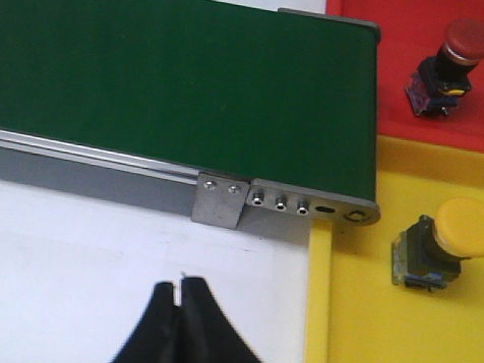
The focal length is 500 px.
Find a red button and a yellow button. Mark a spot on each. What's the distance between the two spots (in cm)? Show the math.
Red button: pixel (471, 39), depth ≈ 36.6 cm
Yellow button: pixel (469, 230), depth ≈ 29.3 cm
Gap in the image plane ≈ 13.9 cm
Depth gap = 36.6 − 29.3 = 7.3 cm
Straight-line distance = √(gap in the image plane² + depth gap²) = √(13.9² + 7.3²) = 15.7 cm
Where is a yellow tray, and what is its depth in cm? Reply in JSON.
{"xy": [406, 362], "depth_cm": 32.7}
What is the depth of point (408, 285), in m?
0.346
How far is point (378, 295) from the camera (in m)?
0.349
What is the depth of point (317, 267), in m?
0.328
